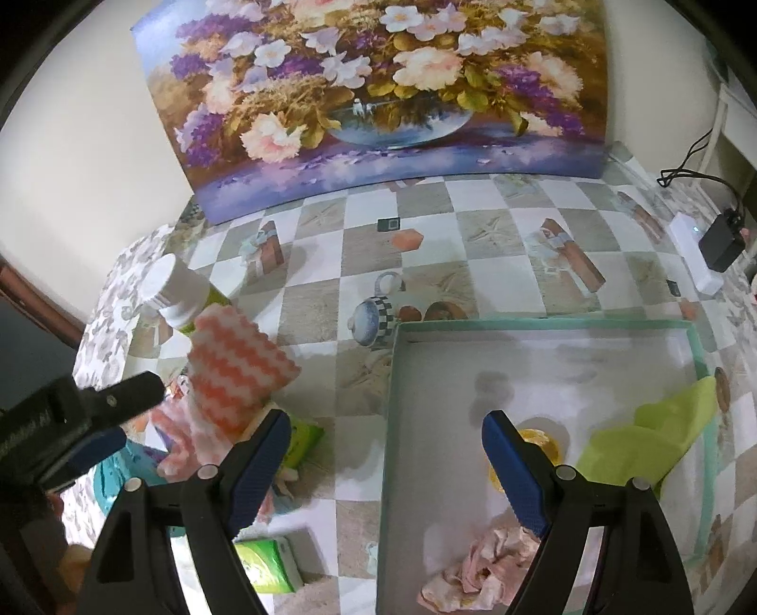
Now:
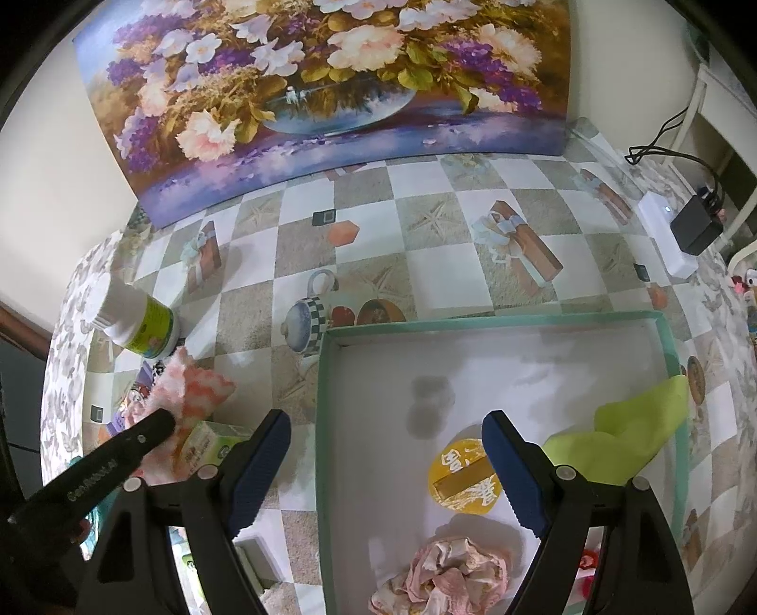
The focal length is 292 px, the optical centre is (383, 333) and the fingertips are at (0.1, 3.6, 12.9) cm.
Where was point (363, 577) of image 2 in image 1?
[415, 567]
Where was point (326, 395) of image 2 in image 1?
[397, 386]
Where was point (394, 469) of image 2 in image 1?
[457, 458]
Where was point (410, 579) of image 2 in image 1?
[468, 566]
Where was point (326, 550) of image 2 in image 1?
[384, 540]
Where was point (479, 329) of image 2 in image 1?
[535, 330]
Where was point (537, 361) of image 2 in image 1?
[585, 362]
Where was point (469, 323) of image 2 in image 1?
[528, 324]
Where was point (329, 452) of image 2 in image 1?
[394, 441]
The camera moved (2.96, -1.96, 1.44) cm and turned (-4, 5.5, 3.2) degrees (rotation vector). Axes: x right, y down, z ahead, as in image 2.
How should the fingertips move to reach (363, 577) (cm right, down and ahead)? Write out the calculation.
Same point in image 1: (415, 567)
Lens distortion: too large to triangulate
Depth ~ 15.3 cm
Right of the camera ~ -1.4 cm
Down from the camera ~ 17.4 cm
Offset = (right, down, depth) - fingertips = (-1.4, 17.4, 15.3) - (0.1, 3.6, 12.9) = (-1.5, 13.8, 2.4) cm
Between the fingers? no
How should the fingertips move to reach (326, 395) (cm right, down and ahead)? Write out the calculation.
Same point in image 1: (397, 386)
Lens distortion: small
With the camera's turn undone = (397, 386) rotated by (4, -5.5, -3.2) degrees = (371, 365)
Parallax in x = 371 - 326 = 45 px
Pixels from centre = 371 - 383 = -12 px
Depth = (focal length * move right - pixels from centre * move ahead) / parallax = (292 * 2.96 - (-12) * 1.44) / 45 = (864.32 - (-17.28)) / 45 = 881.6 / 45 = 19.6 cm
Right of the camera ~ -3.9 cm
Down from the camera ~ 4.3 cm
Offset = (right, down, depth) - fingertips = (-3.9, 4.3, 19.6) - (0.1, 3.6, 12.9) = (-4.0, 0.7, 6.7) cm
Between the fingers? no
